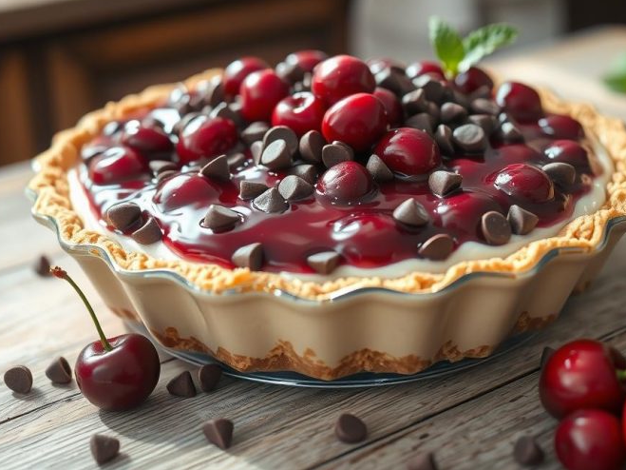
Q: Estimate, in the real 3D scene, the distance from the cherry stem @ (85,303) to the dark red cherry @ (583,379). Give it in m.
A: 0.162 m.
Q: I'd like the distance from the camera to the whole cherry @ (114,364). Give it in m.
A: 0.502 m.
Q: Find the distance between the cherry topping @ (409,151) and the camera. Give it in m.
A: 0.529 m.
